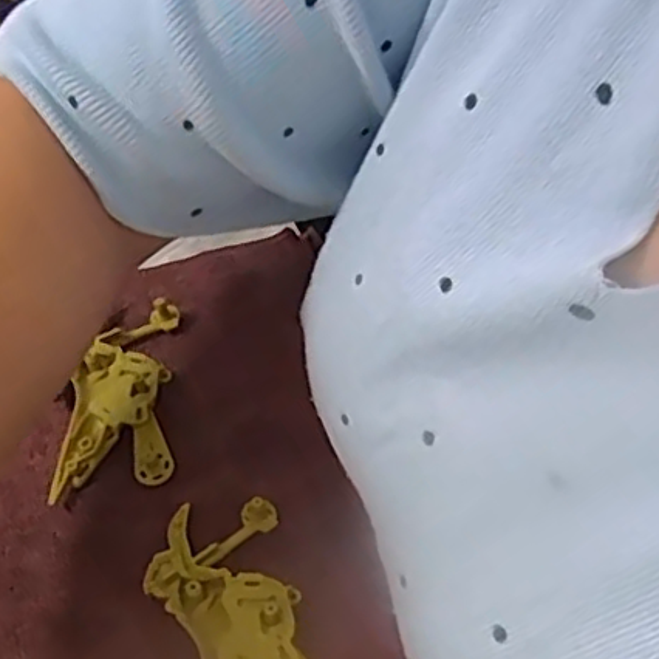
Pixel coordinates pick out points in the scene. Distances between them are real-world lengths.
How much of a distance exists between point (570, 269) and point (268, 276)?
235 mm

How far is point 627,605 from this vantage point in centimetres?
19.2

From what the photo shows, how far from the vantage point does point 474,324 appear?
0.765 feet

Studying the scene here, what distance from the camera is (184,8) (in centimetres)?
25.8

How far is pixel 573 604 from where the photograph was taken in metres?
0.20

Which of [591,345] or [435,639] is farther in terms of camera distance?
[435,639]

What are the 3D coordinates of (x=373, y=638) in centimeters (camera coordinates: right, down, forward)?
(1.6, 11.2, 31.0)

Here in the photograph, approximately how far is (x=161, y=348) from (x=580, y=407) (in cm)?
24.6

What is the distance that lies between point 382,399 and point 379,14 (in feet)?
0.38

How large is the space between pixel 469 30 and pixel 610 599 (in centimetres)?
14.9

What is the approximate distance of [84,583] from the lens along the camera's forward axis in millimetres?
328

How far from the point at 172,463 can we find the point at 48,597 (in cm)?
7.4

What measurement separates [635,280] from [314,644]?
0.587 ft

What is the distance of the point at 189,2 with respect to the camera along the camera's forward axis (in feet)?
0.84

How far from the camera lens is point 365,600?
32.0 centimetres

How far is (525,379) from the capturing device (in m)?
0.22

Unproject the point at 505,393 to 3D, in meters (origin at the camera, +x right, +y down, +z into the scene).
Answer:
(0.045, 0.017, 0.226)

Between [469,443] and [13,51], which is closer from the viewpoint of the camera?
[469,443]

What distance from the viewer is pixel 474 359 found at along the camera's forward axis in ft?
0.77

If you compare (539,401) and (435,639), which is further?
(435,639)

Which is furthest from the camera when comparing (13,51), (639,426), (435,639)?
(13,51)

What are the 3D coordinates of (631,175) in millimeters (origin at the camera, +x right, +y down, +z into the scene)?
(67, -34, 200)

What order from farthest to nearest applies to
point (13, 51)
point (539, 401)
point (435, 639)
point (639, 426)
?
point (13, 51) → point (435, 639) → point (539, 401) → point (639, 426)
